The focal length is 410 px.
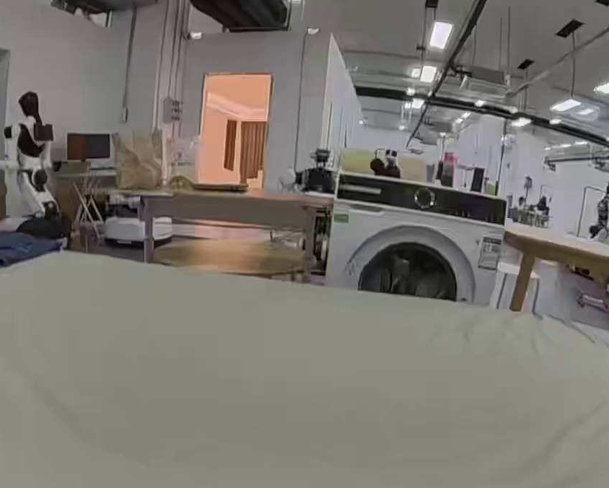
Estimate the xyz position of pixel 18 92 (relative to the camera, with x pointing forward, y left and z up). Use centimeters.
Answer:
(412.7, 344.1, 207.1)

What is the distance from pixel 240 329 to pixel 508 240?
41.63 inches

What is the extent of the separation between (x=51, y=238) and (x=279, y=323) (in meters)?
3.48

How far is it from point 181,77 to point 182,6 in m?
1.22

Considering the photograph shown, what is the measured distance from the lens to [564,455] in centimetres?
35.9

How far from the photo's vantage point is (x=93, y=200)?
4282 mm

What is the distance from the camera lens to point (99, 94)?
5.48m

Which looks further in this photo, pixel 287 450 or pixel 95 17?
pixel 95 17

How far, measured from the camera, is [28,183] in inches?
128.69

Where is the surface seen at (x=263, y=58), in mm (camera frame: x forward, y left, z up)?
(6165, 617, 2971)

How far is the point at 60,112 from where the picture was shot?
4.83 metres

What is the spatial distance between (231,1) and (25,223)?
3.92 metres

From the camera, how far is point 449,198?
51.47 inches

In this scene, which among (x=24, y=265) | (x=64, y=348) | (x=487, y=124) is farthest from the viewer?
(x=487, y=124)

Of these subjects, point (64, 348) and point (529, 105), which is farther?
point (529, 105)

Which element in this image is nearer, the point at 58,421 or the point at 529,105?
the point at 58,421

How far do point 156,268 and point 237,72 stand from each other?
6.00 metres

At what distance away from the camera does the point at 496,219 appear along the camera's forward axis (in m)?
1.29

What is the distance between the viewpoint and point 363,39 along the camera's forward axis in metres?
7.85

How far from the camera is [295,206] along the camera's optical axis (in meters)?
1.57

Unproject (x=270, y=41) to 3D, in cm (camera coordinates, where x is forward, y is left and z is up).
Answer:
(611.2, 49.1, 324.3)

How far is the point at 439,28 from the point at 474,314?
6685 mm

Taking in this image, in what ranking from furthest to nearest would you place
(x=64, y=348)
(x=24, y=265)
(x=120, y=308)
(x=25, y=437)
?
(x=24, y=265) > (x=120, y=308) > (x=64, y=348) > (x=25, y=437)
